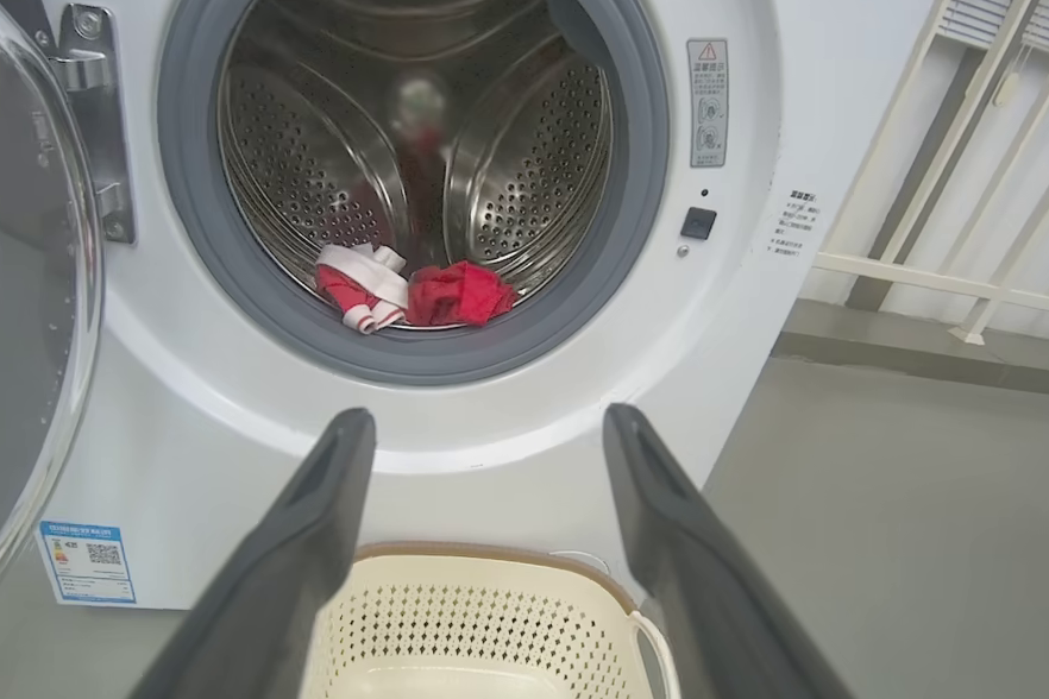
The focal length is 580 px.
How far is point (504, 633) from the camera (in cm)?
56.7
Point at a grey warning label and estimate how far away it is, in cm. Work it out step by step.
Position in the image: (705, 49)
Endpoints: (707, 39), (710, 166)
Span in the image = √((710 − 707)² + (166 − 39)²) = 127 px
True span ≈ 8.1 cm
Distance = focal length × true span ÷ span in the image = 580 × 8.1 ÷ 127 = 37.0 cm
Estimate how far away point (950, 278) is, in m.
1.351
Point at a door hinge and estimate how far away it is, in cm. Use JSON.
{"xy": [82, 58], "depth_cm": 31.4}
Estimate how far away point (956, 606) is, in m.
0.746
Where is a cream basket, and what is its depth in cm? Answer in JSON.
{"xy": [468, 635], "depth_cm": 56.7}
